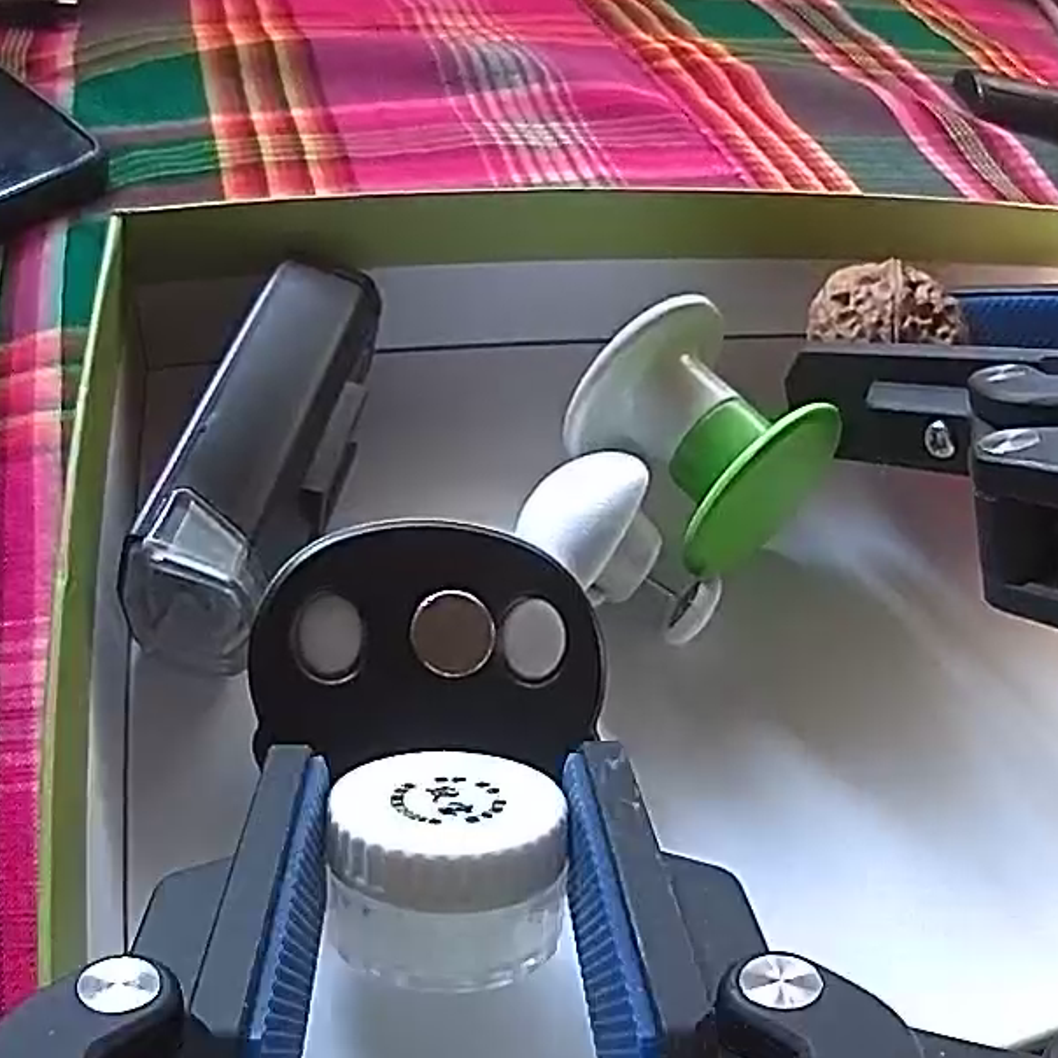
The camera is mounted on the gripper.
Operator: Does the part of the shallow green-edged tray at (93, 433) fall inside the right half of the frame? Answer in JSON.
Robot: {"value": "no"}
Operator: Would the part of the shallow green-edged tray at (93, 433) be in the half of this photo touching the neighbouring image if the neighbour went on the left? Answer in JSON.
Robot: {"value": "yes"}
